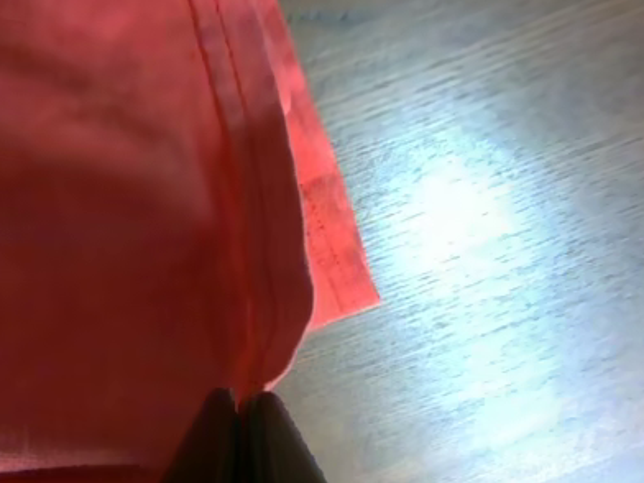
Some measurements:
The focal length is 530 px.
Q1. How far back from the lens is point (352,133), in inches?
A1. 7.2 inches

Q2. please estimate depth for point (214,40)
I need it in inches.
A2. 5.8 inches

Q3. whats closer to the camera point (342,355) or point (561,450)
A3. point (342,355)

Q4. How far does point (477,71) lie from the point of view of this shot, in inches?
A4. 7.3 inches

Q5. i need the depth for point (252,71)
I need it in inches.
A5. 6.0 inches

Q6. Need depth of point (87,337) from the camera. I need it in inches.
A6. 6.9 inches

